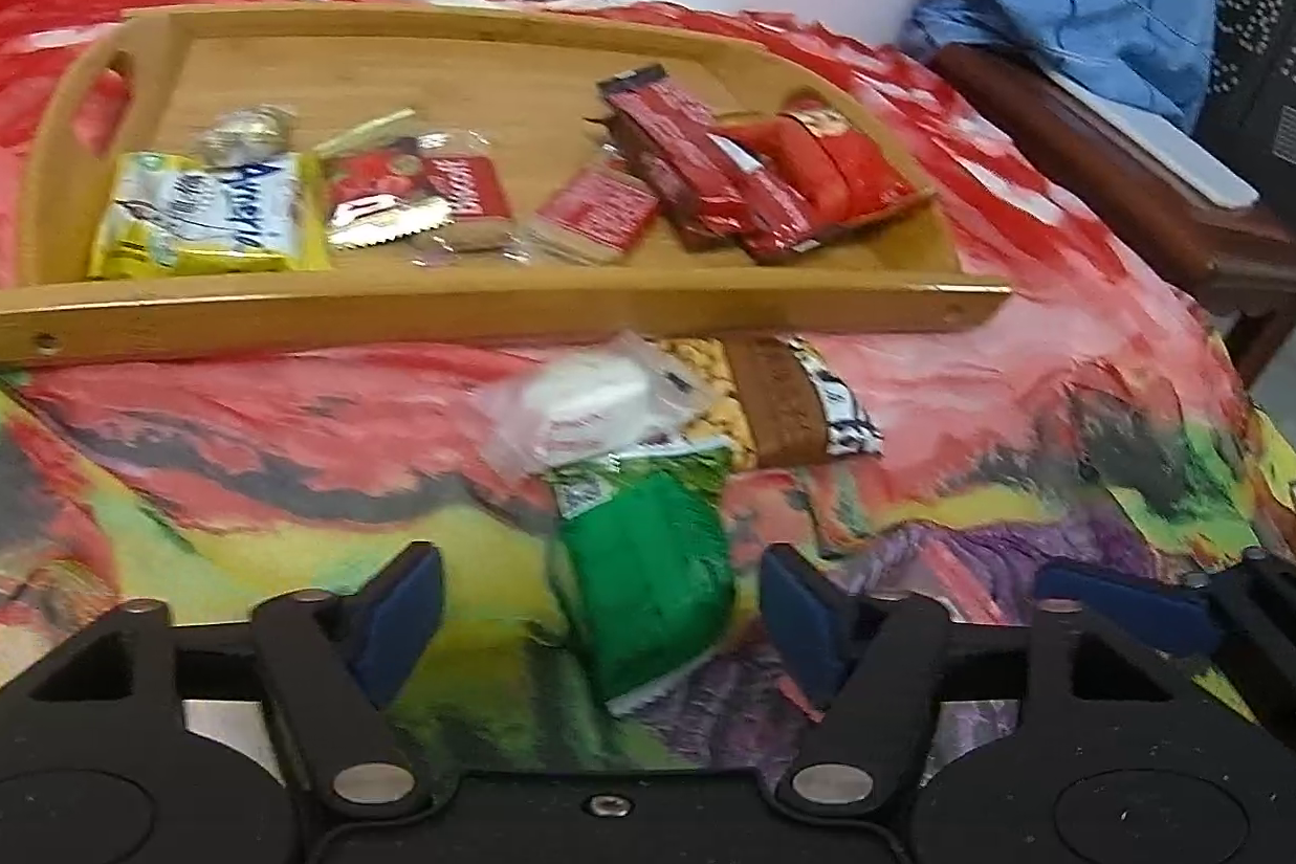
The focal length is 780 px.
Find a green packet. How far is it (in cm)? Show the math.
Position in the image: (644, 541)
Opposite edges: (570, 585), (731, 566)
Span in the image = √((731 - 570)² + (585 - 566)²) = 162 px
Physical span ≈ 3.9 cm
Depth = focal length × physical span / span in the image = 780 × 3.9 / 162 = 18.8 cm
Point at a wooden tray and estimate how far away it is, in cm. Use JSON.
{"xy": [517, 79], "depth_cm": 37.0}
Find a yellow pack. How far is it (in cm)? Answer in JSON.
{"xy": [179, 216], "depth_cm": 21.3}
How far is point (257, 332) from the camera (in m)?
0.20
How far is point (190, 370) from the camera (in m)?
0.20
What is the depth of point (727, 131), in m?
0.33
